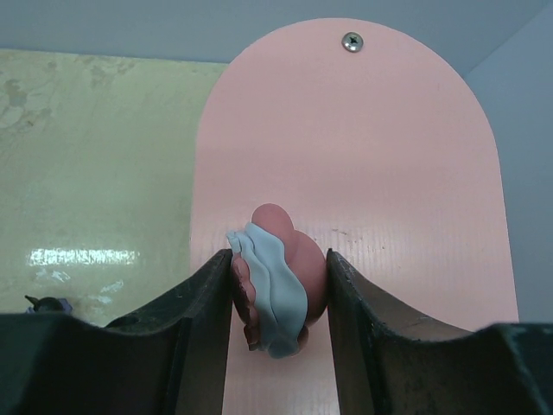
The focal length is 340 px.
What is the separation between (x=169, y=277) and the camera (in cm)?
50.8

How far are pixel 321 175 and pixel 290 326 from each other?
95mm

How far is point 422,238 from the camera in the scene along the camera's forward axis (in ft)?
0.61

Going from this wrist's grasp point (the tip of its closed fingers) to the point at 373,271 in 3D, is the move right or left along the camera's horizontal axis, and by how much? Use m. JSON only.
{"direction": "right", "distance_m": 0.049}

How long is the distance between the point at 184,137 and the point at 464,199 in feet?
1.50

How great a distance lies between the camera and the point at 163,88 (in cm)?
56.1

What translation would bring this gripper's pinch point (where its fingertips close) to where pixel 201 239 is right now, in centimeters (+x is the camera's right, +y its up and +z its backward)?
(-4.0, 0.4, -2.2)

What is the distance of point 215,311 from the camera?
7.9 cm

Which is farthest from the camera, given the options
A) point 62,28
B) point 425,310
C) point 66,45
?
point 66,45

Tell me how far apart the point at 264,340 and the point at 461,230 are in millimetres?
133

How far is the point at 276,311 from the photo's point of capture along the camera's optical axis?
4.40 inches

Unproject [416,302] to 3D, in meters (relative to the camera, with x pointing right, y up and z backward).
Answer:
(0.070, -0.047, -0.179)

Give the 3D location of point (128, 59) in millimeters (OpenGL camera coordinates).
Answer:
(-259, 256, -561)

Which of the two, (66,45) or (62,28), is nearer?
(62,28)

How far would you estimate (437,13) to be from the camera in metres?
0.48

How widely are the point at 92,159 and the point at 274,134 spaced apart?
446 mm

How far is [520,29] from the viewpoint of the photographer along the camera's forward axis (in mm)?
516

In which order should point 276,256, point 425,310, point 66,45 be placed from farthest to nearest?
point 66,45 → point 425,310 → point 276,256

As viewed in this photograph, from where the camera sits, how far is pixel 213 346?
6.2 centimetres

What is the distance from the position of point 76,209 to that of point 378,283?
1.602 feet

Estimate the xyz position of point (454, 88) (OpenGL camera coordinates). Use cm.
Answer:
(10.6, 7.7, -20.8)

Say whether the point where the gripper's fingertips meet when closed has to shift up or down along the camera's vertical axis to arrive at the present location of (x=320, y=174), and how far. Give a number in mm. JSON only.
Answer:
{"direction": "up", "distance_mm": 39}

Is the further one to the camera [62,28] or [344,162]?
[62,28]

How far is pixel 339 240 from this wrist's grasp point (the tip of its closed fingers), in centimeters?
4.4

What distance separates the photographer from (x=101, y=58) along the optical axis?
0.55m

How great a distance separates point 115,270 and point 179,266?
0.301 feet

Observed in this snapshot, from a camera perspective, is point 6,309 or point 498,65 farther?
point 498,65
